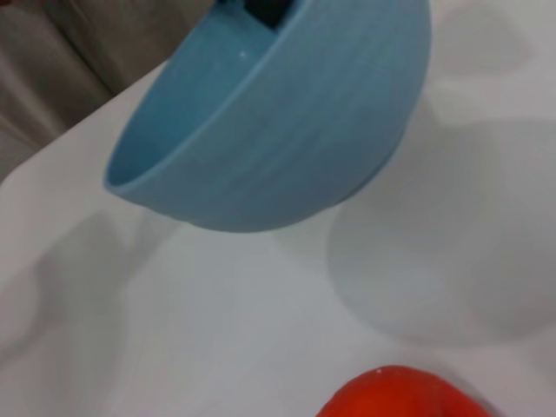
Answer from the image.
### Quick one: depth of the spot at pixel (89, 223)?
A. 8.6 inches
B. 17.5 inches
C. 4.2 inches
B.

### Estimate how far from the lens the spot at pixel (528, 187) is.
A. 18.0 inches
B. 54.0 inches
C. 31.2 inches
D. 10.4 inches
D.

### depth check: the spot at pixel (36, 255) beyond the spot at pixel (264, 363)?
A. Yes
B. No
A.

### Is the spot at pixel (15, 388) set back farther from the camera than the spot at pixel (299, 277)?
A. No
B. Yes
B.

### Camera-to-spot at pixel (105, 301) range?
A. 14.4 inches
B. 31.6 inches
A.

